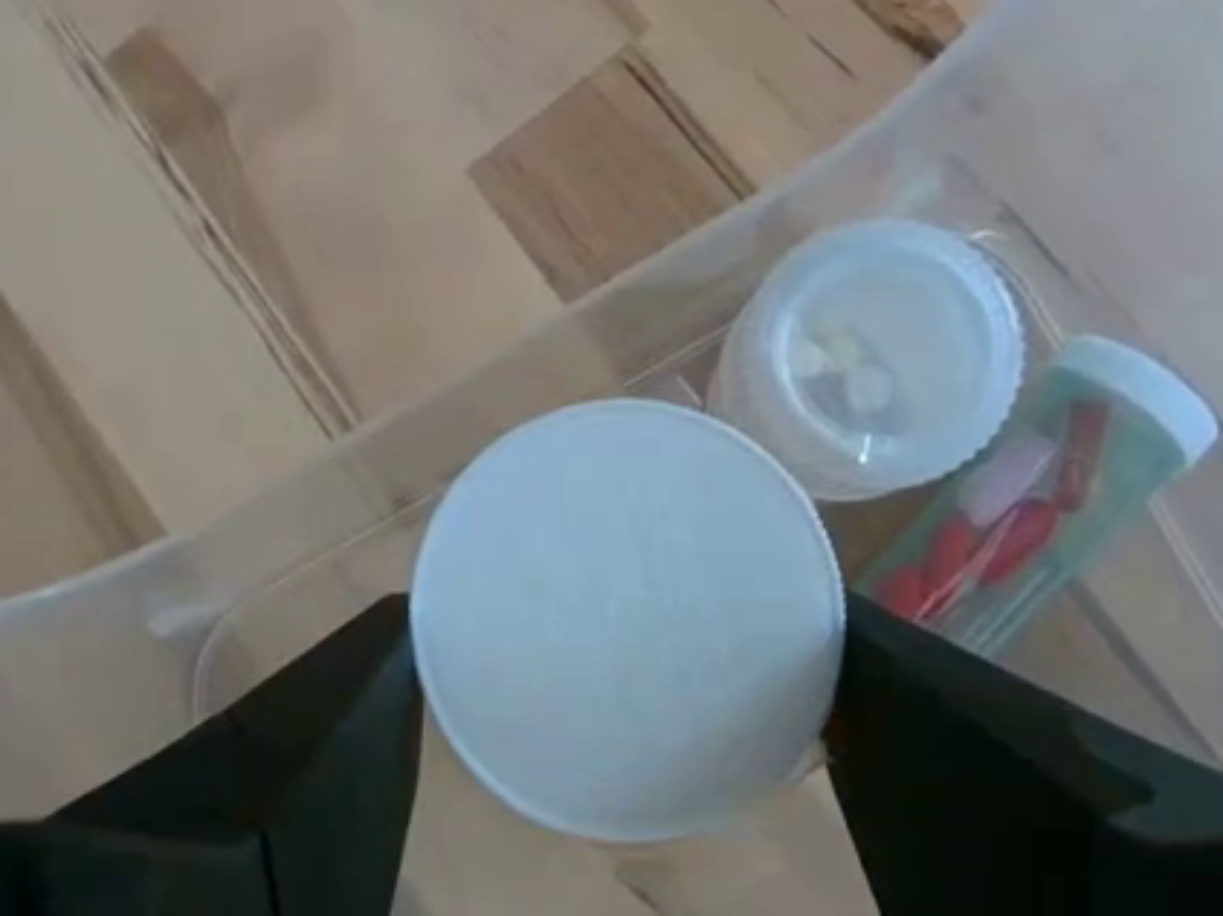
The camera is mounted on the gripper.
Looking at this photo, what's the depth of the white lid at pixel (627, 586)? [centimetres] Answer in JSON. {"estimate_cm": 9.4}
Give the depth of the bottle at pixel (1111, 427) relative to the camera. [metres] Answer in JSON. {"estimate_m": 0.143}
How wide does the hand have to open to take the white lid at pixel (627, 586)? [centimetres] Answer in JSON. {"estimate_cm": 4.3}
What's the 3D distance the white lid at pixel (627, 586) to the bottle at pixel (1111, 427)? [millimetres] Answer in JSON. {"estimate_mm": 94}
